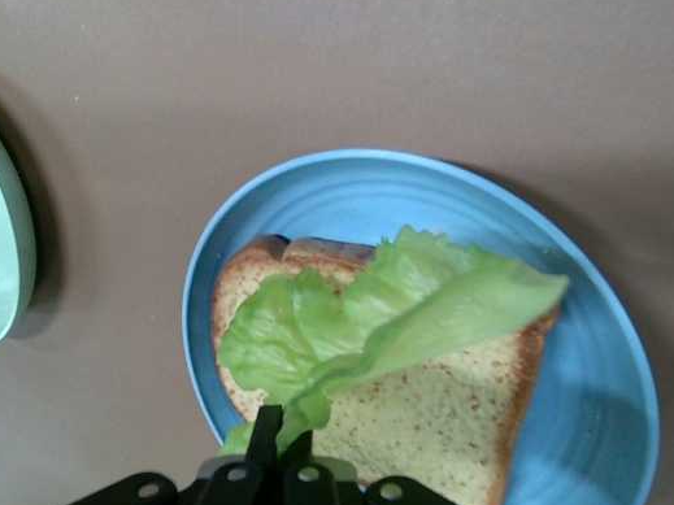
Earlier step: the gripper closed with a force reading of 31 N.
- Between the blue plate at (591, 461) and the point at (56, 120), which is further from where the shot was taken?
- the point at (56, 120)
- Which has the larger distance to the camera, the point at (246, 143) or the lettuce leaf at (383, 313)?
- the point at (246, 143)
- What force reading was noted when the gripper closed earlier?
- The force reading was 31 N.
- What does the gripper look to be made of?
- It looks like black plastic with metal screws.
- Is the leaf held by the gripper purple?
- No, it's green.
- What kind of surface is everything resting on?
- A plain greyish-brown tabletop.
